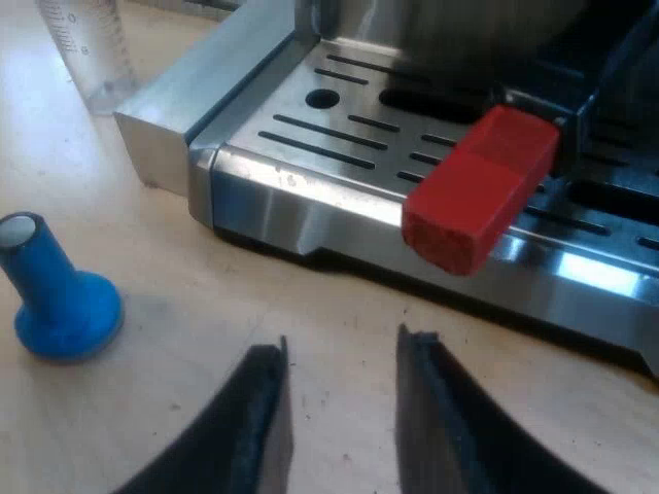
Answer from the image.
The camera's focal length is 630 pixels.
**Question:** Let me know the depth of the blue plastic tamper at pixel (57, 293). Use centimeters.
**Answer:** Maybe 28.9 cm.

**Question:** Let me know the depth of the pale wooden table at pixel (154, 237). Use centimeters.
**Answer:** Maybe 36.2 cm.

**Question:** Let me know the depth of the surface at (203, 183). Use centimeters.
**Answer:** Maybe 32.9 cm.

**Question:** Let me know the depth of the surface at (283, 222). Use centimeters.
**Answer:** Maybe 31.7 cm.

**Question:** Let me know the depth of the surface at (127, 393). Use centimeters.
**Answer:** Maybe 29.4 cm.

**Question:** Let me know the depth of the surface at (341, 172). Use centimeters.
**Answer:** Maybe 30.5 cm.

**Question:** Determine the distance from the blue plastic tamper at pixel (57, 293) to the pale wooden table at pixel (154, 237). Use centimeters.
**Answer:** Close to 8.1 cm.

**Question:** How far apart, point to point, are the surface at (127, 393) and the surface at (436, 419), in centimeters?
**Answer:** roughly 24.0 cm

